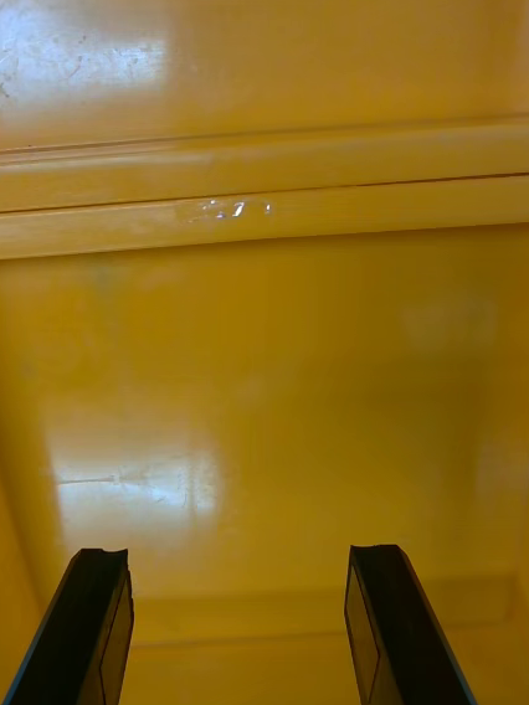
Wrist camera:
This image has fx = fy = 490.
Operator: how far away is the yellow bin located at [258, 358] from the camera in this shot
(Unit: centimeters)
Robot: 24.8 centimetres
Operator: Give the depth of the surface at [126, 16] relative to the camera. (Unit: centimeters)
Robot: 18.8 centimetres
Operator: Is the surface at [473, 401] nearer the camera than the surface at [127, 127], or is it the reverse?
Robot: The surface at [127, 127]
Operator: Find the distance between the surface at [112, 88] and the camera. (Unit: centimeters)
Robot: 19.8 centimetres
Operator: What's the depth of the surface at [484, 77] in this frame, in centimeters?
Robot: 20.3 centimetres
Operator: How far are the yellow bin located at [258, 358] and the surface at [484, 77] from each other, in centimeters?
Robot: 15.9 centimetres
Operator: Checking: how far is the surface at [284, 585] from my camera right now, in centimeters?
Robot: 30.7 centimetres
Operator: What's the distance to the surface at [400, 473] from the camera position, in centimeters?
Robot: 27.8 centimetres
